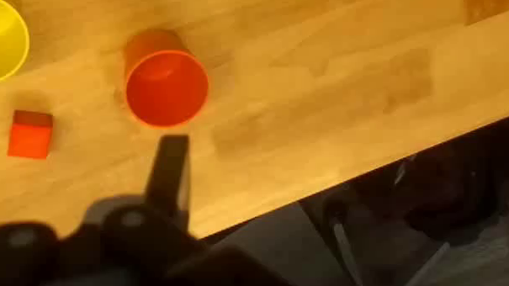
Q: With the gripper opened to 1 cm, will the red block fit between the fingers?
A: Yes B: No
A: B
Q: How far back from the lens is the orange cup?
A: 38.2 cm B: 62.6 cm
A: B
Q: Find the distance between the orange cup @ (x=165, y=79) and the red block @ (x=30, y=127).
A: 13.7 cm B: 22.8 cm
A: A
